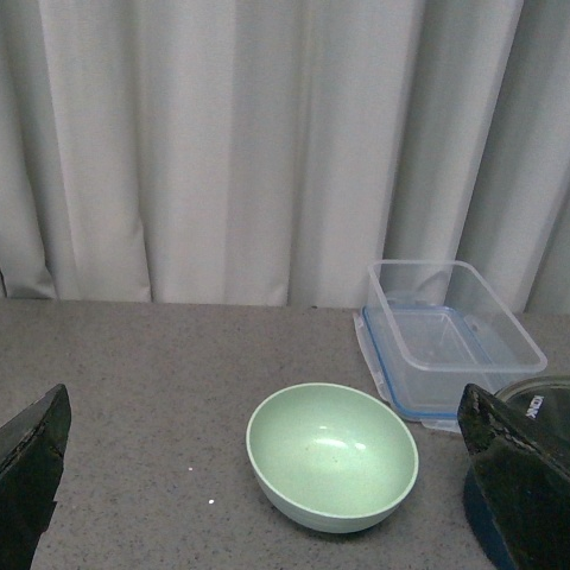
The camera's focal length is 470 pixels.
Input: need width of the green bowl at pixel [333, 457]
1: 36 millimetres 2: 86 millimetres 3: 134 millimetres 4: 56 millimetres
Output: 3: 134 millimetres
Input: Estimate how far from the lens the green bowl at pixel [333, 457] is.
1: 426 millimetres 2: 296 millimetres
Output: 1: 426 millimetres
